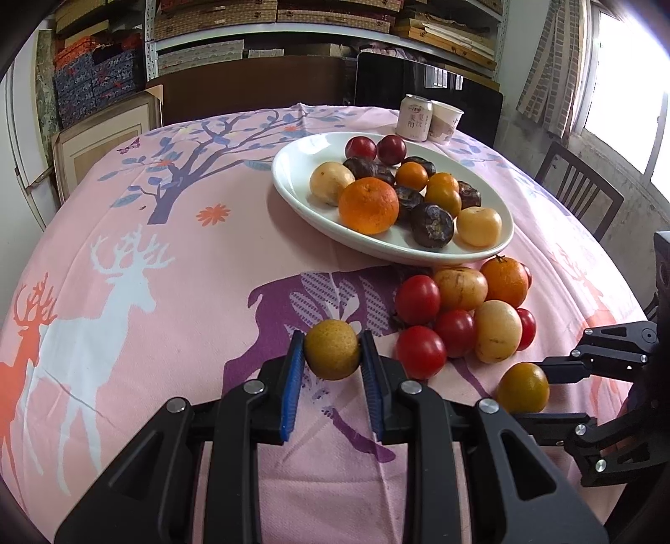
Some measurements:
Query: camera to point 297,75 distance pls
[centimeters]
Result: 87.5 cm
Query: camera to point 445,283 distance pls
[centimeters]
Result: 15.3 cm
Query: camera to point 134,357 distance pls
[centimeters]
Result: 12.3 cm
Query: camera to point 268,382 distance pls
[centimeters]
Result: 8.5 cm
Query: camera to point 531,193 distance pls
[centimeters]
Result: 33.4 cm
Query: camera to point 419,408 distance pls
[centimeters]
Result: 6.7 cm
